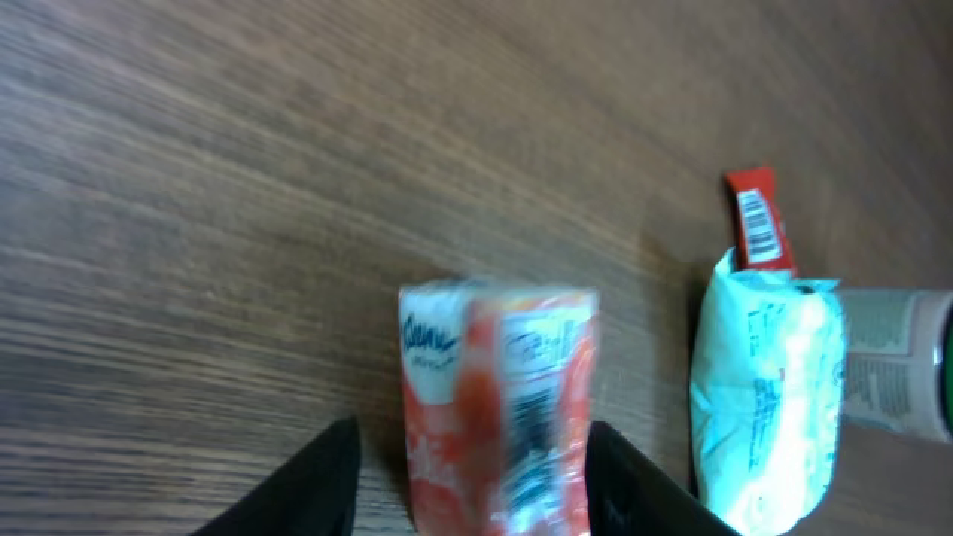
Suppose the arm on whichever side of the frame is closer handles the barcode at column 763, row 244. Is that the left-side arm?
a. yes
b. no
b. no
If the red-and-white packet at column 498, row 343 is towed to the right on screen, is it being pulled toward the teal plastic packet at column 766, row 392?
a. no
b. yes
b. yes
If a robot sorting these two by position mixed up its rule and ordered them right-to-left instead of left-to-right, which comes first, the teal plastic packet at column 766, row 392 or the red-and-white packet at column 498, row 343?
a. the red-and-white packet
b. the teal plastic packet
b. the teal plastic packet
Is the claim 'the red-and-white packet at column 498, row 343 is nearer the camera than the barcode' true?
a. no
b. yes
b. yes
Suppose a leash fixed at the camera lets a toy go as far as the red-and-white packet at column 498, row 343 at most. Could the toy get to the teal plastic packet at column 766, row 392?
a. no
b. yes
a. no
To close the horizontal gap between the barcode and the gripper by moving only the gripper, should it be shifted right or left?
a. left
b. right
b. right
